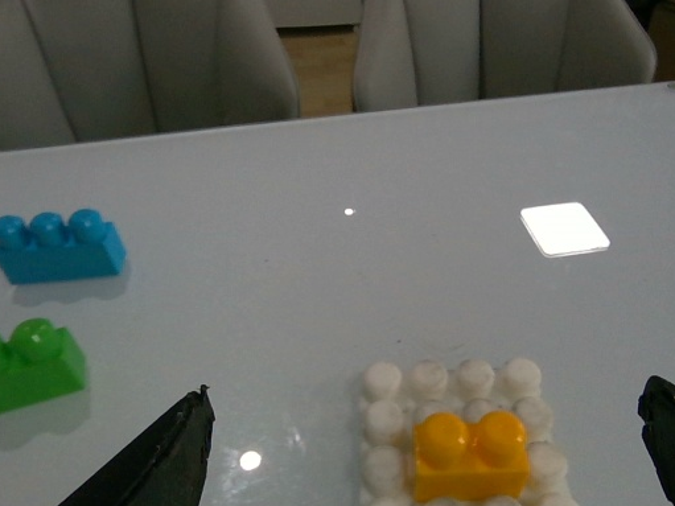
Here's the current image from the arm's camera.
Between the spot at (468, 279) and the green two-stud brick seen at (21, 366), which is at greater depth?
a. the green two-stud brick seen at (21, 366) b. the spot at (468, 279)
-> b
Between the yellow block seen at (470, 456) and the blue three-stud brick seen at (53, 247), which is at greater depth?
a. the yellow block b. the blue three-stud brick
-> b
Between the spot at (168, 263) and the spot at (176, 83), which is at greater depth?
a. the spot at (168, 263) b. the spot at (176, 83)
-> b
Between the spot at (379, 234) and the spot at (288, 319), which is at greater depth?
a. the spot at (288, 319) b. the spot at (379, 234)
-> b
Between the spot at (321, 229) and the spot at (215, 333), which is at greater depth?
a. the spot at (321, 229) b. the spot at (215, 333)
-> a
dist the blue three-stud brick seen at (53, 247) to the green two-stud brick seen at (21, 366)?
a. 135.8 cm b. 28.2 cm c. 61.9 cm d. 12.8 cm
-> d
